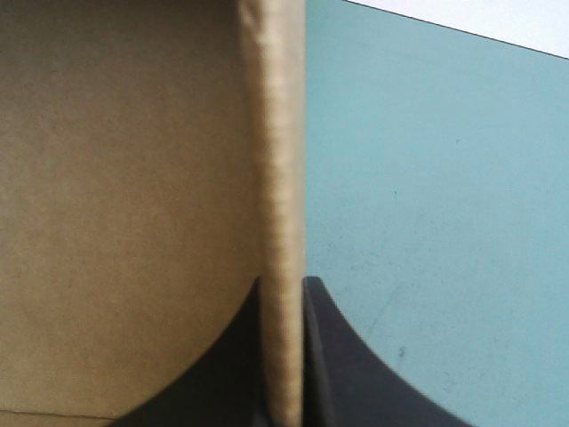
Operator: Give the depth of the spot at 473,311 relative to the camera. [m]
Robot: 0.391 metres
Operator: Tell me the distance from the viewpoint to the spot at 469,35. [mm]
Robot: 499 millimetres
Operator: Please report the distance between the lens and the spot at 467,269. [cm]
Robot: 40.5 centimetres
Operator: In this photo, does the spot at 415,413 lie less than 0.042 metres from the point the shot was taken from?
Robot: No
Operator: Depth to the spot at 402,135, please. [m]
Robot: 0.454 metres
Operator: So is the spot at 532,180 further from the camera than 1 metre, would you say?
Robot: No
